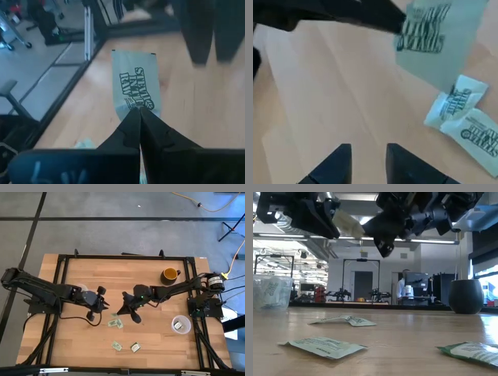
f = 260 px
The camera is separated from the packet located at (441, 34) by 10.8 cm.
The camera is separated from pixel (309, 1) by 12.8 cm.
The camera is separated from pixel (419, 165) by 8.6 cm.
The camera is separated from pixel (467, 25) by 9.9 cm.
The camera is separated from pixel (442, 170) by 24.4 cm.
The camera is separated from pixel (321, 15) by 13.4 cm.
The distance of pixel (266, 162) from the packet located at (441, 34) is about 28.5 cm.
